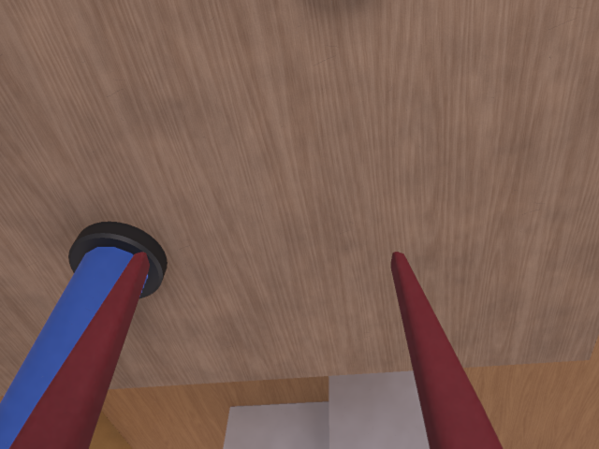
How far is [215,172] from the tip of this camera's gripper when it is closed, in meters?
0.247

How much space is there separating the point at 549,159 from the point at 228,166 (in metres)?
0.263

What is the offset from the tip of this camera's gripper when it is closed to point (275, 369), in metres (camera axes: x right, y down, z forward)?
(-0.019, 0.168, 0.413)

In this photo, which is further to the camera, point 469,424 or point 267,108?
point 267,108

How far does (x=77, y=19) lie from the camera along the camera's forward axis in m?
0.324

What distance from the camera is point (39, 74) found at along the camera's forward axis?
13.80 inches

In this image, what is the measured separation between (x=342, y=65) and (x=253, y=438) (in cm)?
165.8

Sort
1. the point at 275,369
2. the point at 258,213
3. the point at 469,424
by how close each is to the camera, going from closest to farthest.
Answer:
the point at 469,424
the point at 258,213
the point at 275,369

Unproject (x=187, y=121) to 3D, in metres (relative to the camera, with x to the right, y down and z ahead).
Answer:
(-0.088, -0.082, 0.370)

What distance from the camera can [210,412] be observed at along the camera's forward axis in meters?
1.874

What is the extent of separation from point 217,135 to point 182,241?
0.125m

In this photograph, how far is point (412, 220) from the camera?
16.67 inches

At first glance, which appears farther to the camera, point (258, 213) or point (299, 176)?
point (258, 213)

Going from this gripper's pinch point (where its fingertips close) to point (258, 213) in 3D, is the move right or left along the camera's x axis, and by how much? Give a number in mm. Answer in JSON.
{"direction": "left", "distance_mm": 26}

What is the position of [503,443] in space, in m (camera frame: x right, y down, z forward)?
(0.842, 0.908, 1.936)

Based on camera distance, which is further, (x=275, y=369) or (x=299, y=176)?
(x=275, y=369)

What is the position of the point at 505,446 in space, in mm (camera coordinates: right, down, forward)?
(860, 926, 1950)

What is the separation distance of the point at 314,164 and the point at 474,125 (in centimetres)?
12.9

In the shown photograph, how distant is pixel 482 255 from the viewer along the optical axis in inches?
17.60

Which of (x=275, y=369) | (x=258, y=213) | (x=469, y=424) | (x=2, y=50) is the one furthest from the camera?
(x=275, y=369)

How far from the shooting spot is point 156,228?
442mm

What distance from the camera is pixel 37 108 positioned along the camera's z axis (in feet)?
1.207

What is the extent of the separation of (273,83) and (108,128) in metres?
0.141

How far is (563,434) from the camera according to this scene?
1.869 metres

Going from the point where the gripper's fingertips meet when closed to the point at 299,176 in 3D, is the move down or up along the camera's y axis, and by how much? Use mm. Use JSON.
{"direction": "up", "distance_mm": 53}

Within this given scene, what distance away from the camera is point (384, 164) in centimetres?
38.8

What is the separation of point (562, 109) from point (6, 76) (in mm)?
420
